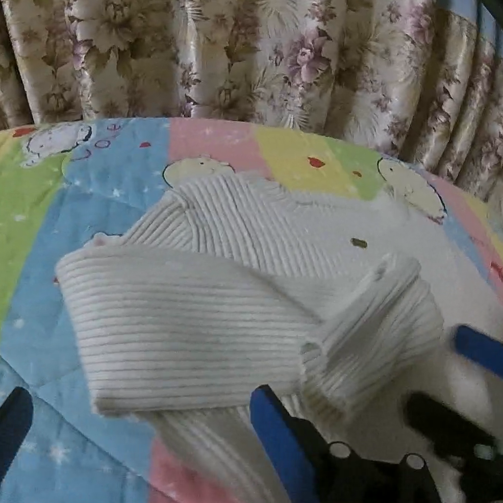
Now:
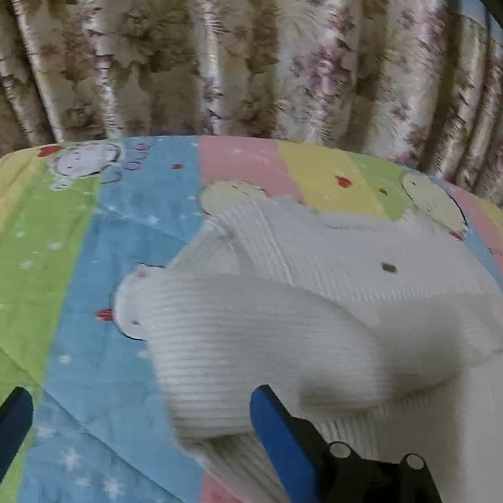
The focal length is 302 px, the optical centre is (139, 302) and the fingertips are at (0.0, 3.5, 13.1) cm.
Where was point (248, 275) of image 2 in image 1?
[203, 244]
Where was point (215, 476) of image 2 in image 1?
[164, 444]
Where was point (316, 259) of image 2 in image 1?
[280, 230]
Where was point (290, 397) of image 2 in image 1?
[232, 374]
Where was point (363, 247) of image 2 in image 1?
[331, 223]
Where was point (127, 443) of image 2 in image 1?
[75, 407]
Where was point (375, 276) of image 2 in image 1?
[343, 250]
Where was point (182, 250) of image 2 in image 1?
[140, 219]
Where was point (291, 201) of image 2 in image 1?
[258, 177]
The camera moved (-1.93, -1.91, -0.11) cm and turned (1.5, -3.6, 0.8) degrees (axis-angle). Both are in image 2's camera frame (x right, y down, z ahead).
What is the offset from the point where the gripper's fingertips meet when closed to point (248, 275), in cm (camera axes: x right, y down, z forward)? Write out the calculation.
In image 1: (203, 244)
Lens distortion: small
Corrected for the turn = (203, 244) rotated by (-1.5, 3.6, -0.8) degrees = (222, 250)
Shift in x = 222 - 248 = -26 px
Pixels from centre = 222 - 139 = 83 px
Depth = (focal length * move right - pixels from centre * move ahead) / shift = (302 * (-1.93) - 83 * (-0.11)) / (-26) = (-582.86 - (-9.13)) / (-26) = -573.73 / (-26) = 22.1 cm
Right of the camera ~ 8.4 cm
Down from the camera ~ -2.1 cm
Offset = (right, down, depth) - fingertips = (8.4, -2.1, 22.1) - (0.0, 3.5, 13.1) = (8.4, -5.6, 9.0) cm
Between the fingers? no
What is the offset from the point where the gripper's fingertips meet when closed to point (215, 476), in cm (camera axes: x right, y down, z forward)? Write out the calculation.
In image 1: (164, 444)
Lens distortion: too large to triangulate
Estimated depth ~ 14.1 cm
Right of the camera ~ 4.1 cm
Down from the camera ~ 9.4 cm
Offset = (right, down, depth) - fingertips = (4.1, 9.4, 14.1) - (0.0, 3.5, 13.1) = (4.1, 5.9, 1.0) cm
Between the fingers? no
